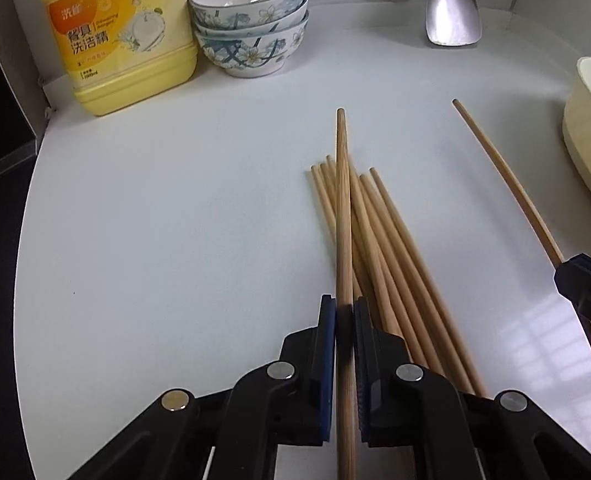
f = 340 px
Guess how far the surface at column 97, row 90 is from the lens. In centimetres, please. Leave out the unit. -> 26.9
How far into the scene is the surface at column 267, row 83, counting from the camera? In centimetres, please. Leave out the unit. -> 31.5
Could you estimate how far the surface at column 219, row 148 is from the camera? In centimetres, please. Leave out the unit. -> 26.4
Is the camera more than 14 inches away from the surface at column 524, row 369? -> No.
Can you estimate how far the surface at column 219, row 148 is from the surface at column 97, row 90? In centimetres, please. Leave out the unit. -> 15.5
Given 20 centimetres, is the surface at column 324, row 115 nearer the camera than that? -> No.
